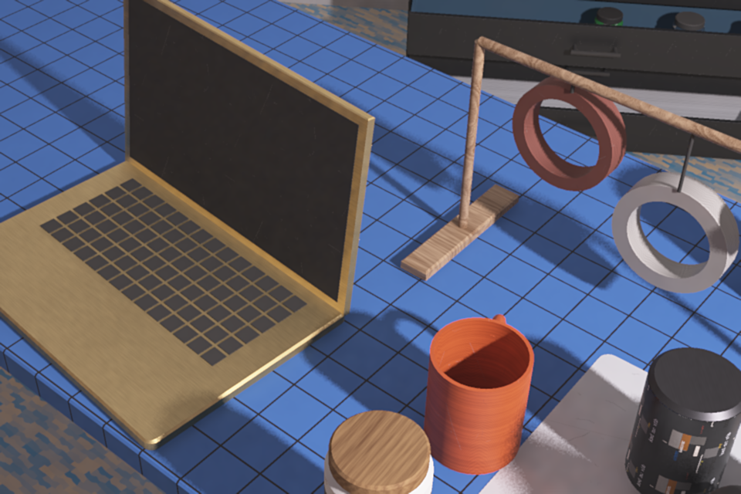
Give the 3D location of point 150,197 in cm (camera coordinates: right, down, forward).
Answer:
(-22.2, -4.9, 114.4)

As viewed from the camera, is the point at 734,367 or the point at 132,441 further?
the point at 132,441

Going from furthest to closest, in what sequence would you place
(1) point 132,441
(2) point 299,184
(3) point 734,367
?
(2) point 299,184, (1) point 132,441, (3) point 734,367

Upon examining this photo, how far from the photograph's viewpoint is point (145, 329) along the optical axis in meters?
1.00

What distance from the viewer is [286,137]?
0.99 meters

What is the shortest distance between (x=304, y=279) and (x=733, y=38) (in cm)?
176.3

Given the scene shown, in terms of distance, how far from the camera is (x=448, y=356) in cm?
91.3

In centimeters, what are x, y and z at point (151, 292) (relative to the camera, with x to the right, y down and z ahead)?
(-20.0, 4.2, 103.7)

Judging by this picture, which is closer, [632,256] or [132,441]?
[132,441]

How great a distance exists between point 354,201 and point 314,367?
0.15 meters

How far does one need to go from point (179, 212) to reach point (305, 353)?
0.22m

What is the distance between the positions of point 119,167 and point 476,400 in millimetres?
520

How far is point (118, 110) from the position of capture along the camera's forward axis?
128.6 cm

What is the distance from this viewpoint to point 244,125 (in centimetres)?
102.6

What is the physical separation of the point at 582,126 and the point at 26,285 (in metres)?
1.87

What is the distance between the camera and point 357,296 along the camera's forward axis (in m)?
1.06

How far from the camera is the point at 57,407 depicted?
978 mm

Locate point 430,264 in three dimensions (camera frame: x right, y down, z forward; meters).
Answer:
(0.057, 0.016, 1.076)

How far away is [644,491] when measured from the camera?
881 millimetres

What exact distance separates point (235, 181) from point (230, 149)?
0.03m

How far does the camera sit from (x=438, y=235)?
1109 mm

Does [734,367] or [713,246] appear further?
[713,246]

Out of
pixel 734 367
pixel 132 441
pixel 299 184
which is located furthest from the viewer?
pixel 299 184
